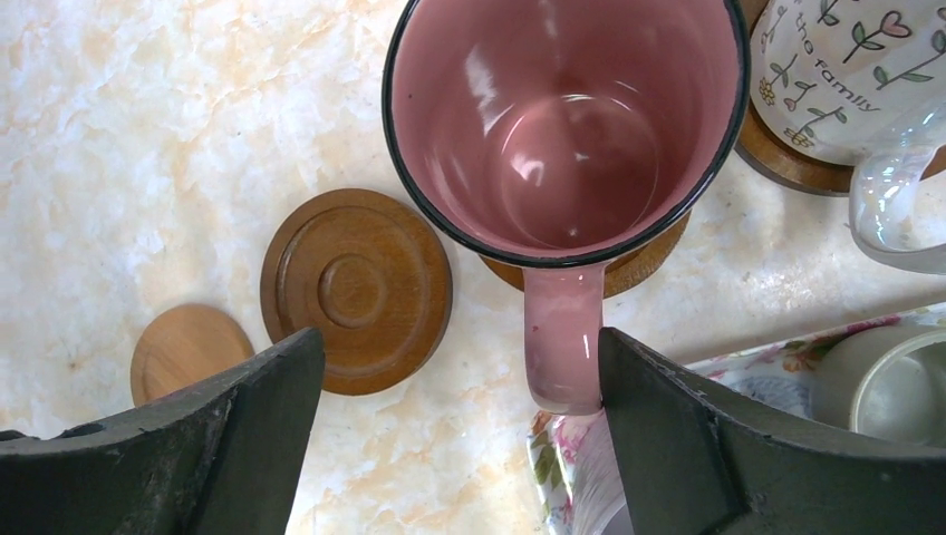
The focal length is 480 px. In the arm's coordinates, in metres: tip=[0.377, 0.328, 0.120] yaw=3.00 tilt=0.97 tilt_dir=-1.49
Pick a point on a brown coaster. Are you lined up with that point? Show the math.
Brown coaster: at (356, 281)
Where the gripper would land, going straight down: (522, 323)
Offset right in the picture: about -0.088 m
Offset up in the picture: about 0.022 m
Picture right, in the arm's axes = (cos(yaw), sin(yaw)) = (cos(3.00), sin(3.00)) = (-0.990, 0.141)
Picture up, in the arm's axes = (-sin(yaw), cos(yaw)) = (-0.141, -0.990)
Move = offset right * picture right + offset up * picture up = -0.088 * (-0.990, 0.141) + 0.022 * (-0.141, -0.990) = (0.084, -0.034) m
Target = tip + move = (0.377, 0.328) + (0.084, -0.034) = (0.461, 0.294) m
Distance to move = sqrt(0.084^2 + (-0.034)^2) = 0.091 m
Lined up (within 0.02 m)? 0.091 >= 0.02, so no
